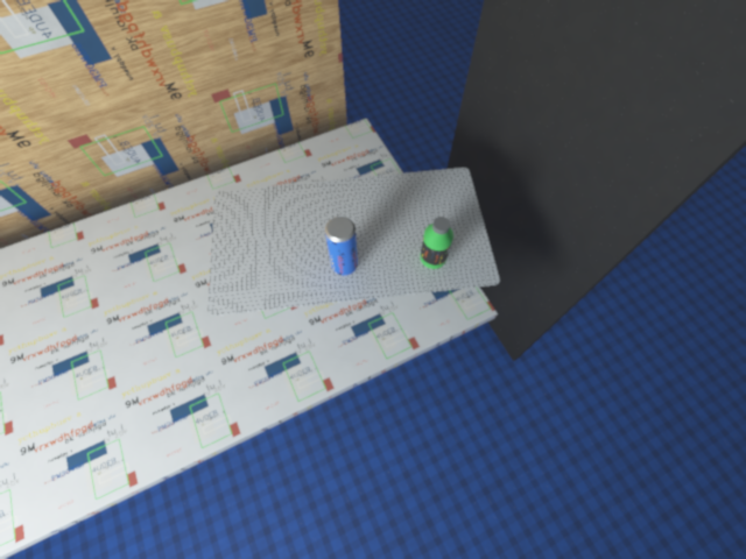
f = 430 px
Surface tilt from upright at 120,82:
0 degrees
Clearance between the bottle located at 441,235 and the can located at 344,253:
12.6 centimetres
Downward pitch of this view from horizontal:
63 degrees
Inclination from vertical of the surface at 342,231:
89 degrees
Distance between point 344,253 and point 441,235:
17.7 centimetres
